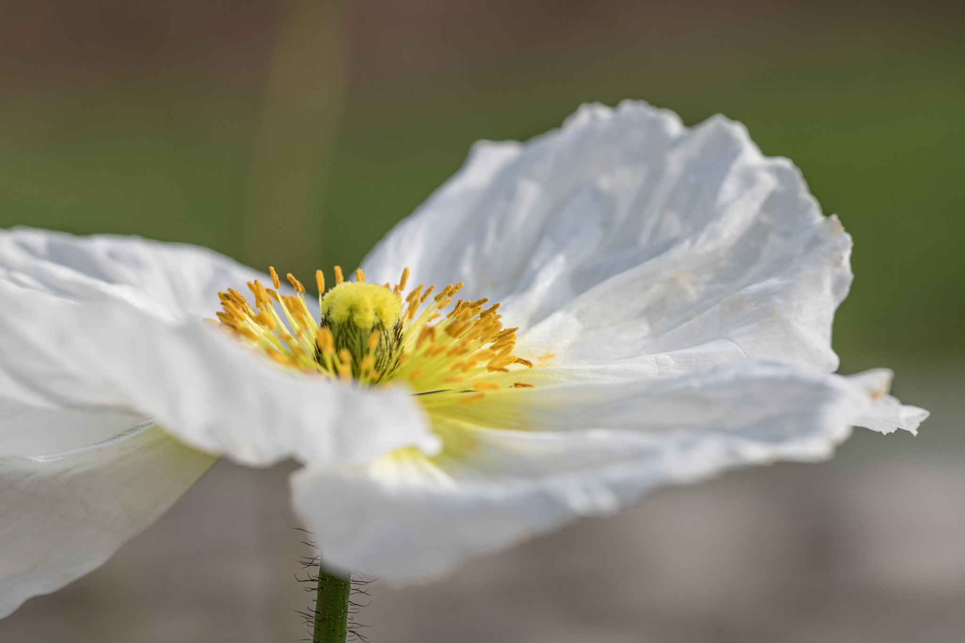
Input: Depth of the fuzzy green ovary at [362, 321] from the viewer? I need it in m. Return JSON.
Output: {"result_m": 0.123}
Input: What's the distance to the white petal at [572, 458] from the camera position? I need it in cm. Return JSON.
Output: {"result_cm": 10.3}
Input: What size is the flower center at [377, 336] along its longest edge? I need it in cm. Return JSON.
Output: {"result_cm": 2.8}
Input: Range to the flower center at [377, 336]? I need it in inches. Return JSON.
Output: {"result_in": 4.8}
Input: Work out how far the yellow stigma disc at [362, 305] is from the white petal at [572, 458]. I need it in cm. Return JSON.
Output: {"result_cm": 2.9}
